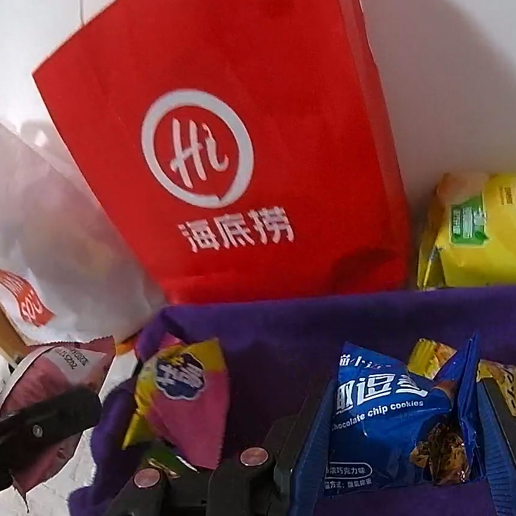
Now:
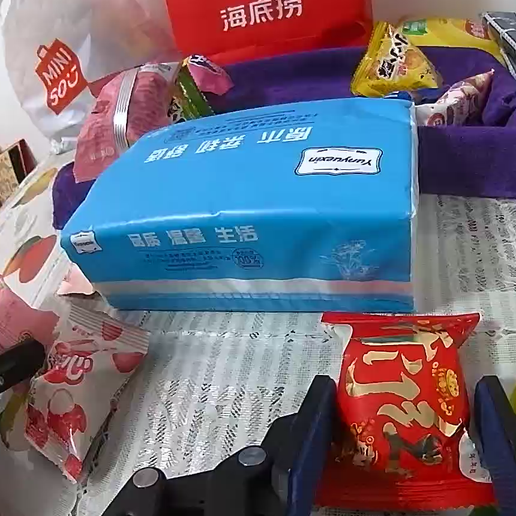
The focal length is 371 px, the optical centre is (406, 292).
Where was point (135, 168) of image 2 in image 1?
out of view
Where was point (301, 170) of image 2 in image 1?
out of view
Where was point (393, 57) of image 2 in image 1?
hidden
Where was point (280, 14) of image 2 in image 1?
[263, 237]
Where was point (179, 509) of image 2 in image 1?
on the gripper
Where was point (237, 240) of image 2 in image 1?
out of view
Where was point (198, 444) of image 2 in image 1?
out of view
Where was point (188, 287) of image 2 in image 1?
out of view
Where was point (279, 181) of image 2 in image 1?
out of view
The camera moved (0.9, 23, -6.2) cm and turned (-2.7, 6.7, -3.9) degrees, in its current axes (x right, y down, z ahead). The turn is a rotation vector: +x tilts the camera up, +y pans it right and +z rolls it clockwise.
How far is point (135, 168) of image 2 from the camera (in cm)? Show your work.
Same point in image 1: out of view, so can't triangulate
Depth by eye ≈ 12.3 cm
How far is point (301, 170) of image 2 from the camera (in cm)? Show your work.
Same point in image 1: out of view, so can't triangulate
Depth by eye ≈ 11.1 cm
